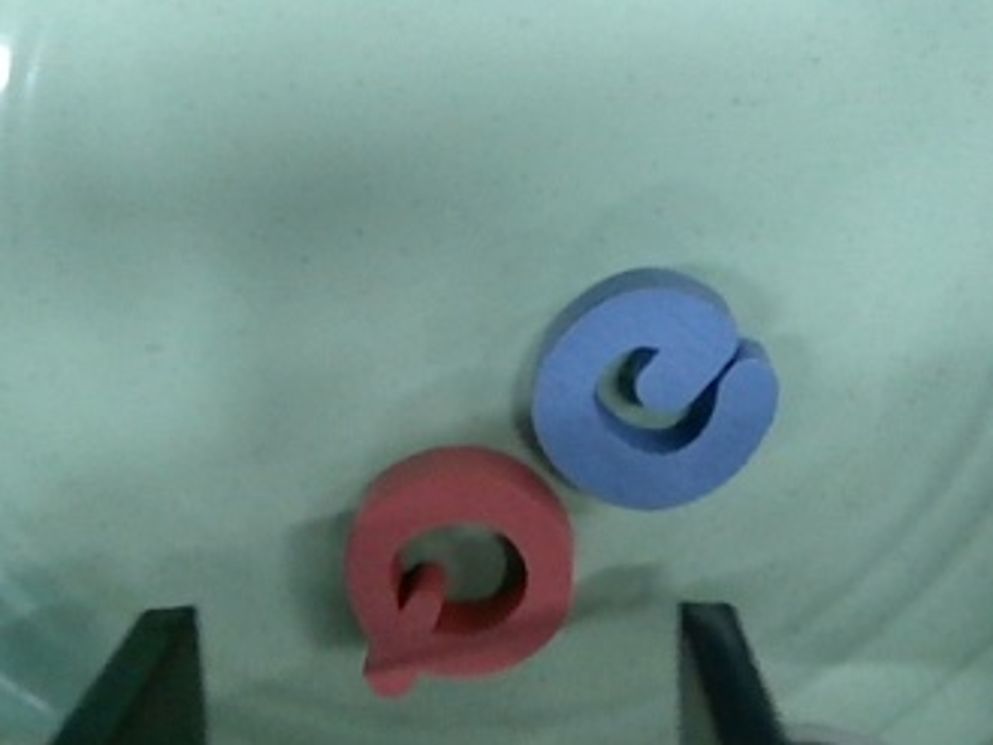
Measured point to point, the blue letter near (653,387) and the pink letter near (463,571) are 4.1 centimeters apart.
